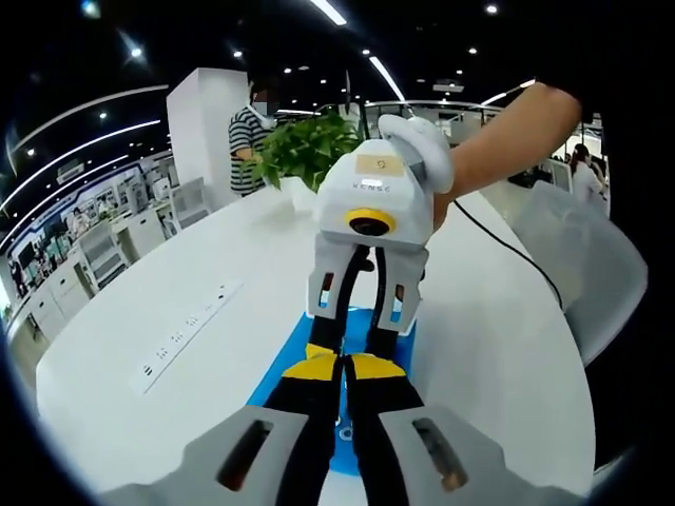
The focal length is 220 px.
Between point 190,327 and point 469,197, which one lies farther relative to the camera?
point 469,197

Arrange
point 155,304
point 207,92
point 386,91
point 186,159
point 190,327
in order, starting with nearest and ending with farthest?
point 190,327, point 155,304, point 207,92, point 186,159, point 386,91

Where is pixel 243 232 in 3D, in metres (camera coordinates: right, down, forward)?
(-0.308, -0.066, 0.645)

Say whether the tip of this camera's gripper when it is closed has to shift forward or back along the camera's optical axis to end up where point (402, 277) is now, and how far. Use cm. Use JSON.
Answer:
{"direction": "forward", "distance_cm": 3.9}

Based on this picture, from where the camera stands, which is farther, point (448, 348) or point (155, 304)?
point (155, 304)

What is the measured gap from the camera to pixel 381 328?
0.149 m

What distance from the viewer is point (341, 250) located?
0.547 feet

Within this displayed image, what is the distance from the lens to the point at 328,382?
0.259 ft

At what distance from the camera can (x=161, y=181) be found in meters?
2.310

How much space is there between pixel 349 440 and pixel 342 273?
155 millimetres

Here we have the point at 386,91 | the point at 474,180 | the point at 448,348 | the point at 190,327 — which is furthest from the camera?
the point at 386,91

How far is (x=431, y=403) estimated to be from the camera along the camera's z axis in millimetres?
172

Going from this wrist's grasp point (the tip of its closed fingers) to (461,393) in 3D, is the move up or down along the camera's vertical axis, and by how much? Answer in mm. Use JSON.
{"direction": "down", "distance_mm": 87}

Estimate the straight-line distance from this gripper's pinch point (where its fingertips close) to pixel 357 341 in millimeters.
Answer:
150

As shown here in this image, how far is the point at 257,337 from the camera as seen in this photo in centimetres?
27.9

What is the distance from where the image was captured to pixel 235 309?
13.16 inches

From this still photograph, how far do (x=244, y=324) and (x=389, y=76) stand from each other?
17.620ft

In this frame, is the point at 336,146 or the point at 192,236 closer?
the point at 336,146

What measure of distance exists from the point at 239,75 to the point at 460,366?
13.798 ft

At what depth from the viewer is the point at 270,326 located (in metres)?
0.298

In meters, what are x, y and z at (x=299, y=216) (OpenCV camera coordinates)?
(-0.138, -0.119, 0.701)

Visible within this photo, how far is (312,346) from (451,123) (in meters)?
6.200

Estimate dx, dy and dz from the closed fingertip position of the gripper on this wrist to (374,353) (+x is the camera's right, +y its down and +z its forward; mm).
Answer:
(20, 12, 29)

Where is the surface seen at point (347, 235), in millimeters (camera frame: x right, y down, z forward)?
(4, -12, 149)

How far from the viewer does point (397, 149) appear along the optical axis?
11.4 cm

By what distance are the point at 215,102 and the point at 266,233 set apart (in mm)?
3101

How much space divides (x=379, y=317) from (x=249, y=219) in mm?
728
